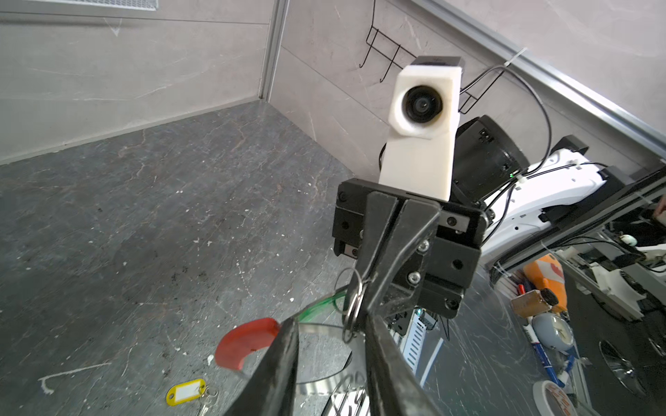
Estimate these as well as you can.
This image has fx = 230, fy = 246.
Any yellow tag in view? Answer: Yes.
